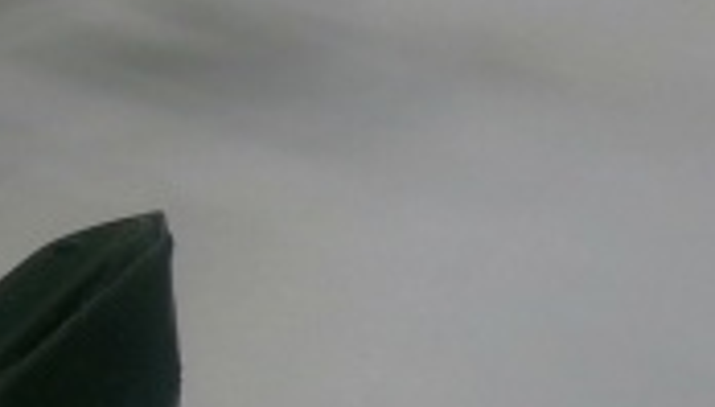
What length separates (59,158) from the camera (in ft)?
1.104

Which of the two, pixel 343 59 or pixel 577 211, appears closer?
pixel 577 211

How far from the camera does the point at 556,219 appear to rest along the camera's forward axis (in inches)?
10.55

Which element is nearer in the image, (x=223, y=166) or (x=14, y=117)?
(x=223, y=166)

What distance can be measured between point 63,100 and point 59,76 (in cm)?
2.3

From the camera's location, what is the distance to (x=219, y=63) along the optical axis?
382mm

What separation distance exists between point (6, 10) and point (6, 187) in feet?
0.533

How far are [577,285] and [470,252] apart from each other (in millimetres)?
34

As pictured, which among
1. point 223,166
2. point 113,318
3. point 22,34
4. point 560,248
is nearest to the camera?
point 113,318

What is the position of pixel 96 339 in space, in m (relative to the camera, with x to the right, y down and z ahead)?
(-0.022, 0.011, 0.078)

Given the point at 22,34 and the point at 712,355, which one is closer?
the point at 712,355

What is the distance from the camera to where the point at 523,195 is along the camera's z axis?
0.281m

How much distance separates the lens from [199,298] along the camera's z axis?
26.3 centimetres

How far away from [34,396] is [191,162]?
257 mm

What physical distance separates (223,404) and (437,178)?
10.6cm

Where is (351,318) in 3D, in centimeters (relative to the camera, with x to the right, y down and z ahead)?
(-0.1, 3.2, 24.7)

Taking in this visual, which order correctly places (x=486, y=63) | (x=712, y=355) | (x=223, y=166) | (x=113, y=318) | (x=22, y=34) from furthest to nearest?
1. (x=22, y=34)
2. (x=486, y=63)
3. (x=223, y=166)
4. (x=712, y=355)
5. (x=113, y=318)

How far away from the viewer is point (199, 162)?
32.3 centimetres

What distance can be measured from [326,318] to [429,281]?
0.102ft

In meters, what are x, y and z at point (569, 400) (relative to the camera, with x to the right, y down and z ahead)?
(0.052, 0.048, 0.212)

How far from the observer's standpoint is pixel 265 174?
0.311m

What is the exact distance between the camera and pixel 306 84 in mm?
358

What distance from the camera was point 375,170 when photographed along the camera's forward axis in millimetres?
303
